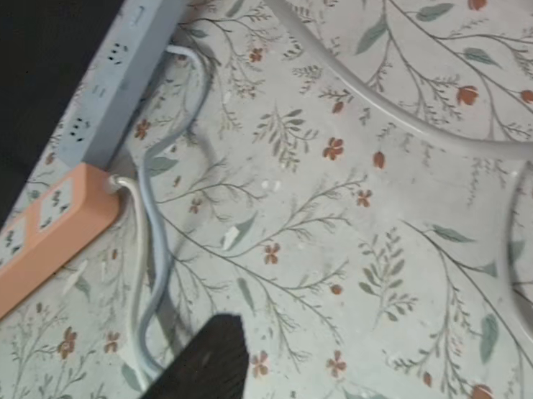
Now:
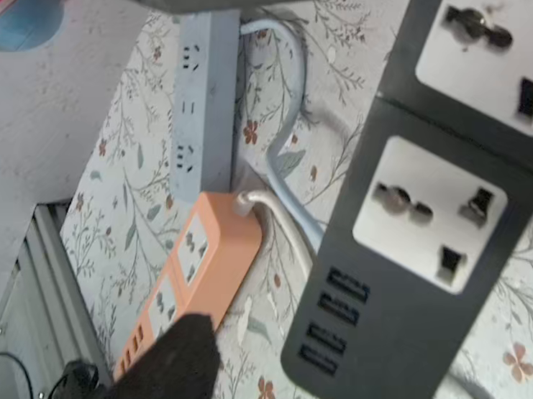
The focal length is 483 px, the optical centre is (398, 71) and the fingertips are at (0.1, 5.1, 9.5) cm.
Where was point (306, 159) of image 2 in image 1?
[176, 168]
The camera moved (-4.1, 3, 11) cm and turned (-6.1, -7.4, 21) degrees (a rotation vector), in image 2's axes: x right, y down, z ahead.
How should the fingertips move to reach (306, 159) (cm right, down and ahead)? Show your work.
In image 1: (176, 168)
Lens distortion: small, but non-square pixels can throw off triangulation
Depth by eye: about 32.9 cm
Right of the camera: about -6.3 cm
Down from the camera: about 5.6 cm
From the fingertips = (right, down, depth) - fingertips = (-6.3, 5.6, 32.9) - (0.1, 5.1, 9.5) = (-6.4, 0.5, 23.4) cm
Is that point where the fingertips would close? no
